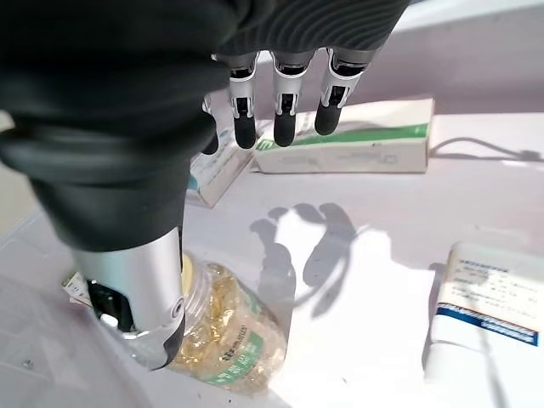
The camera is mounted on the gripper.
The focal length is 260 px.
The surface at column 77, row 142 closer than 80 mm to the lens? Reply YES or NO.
YES
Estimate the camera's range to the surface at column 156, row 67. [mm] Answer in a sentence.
Measured from the camera, the surface at column 156, row 67 is 41 mm away.
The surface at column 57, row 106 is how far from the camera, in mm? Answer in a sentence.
The range from the camera to the surface at column 57, row 106 is 38 mm.
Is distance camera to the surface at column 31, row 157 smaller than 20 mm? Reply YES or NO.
NO
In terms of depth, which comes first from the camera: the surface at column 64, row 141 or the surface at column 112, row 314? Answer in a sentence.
Of the surface at column 112, row 314 and the surface at column 64, row 141, the one nearer the lens is the surface at column 64, row 141.
